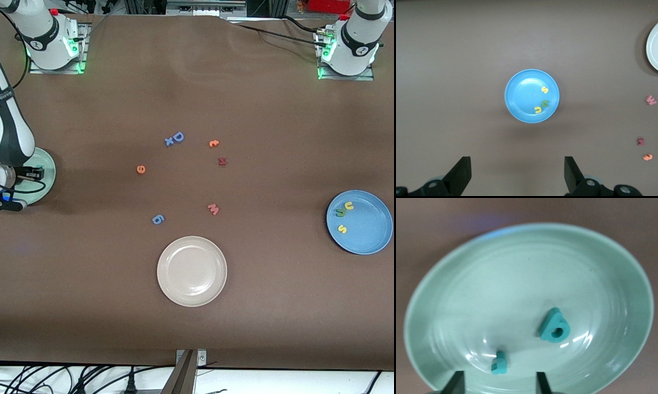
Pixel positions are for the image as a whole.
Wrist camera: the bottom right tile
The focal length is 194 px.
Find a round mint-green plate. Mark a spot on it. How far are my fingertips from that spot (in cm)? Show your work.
Where the fingertips would meet: pixel (501, 381), depth ≈ 16.4 cm
Round mint-green plate: pixel (613, 265), depth ≈ 13.5 cm
Ahead = object depth − fingertip depth = 13.5 − 16.4 = -2.9 cm
Right of the fingertips ≈ 8.0 cm
Down from the fingertips ≈ -9.2 cm
Distance = √(ahead² + right² + down²) = √((-2.9)² + 8.0² + (-9.2)²) = 12.5 cm
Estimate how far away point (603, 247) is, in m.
0.122
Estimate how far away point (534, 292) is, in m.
0.154
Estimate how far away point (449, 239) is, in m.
0.129
